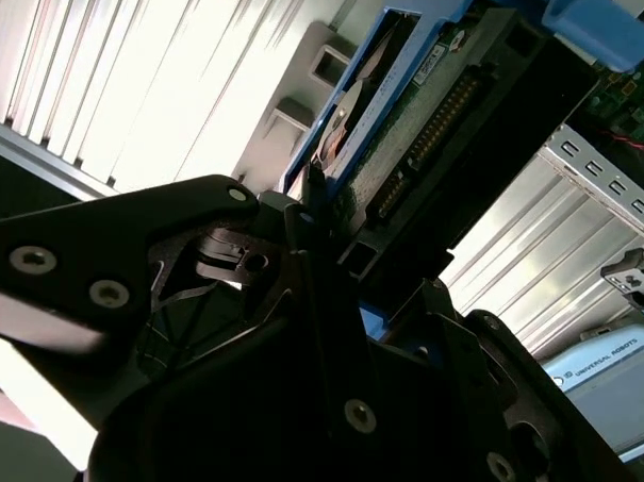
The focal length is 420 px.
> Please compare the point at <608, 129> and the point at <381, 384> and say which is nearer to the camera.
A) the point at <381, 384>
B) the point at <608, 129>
A
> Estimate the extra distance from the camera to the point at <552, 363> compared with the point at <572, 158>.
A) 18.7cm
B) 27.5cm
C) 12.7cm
B
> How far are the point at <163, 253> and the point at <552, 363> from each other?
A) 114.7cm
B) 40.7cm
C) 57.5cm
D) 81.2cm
C
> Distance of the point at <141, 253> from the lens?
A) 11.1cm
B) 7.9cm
B
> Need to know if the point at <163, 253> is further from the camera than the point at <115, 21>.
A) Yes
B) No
B
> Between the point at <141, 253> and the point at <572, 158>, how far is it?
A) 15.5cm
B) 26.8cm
B
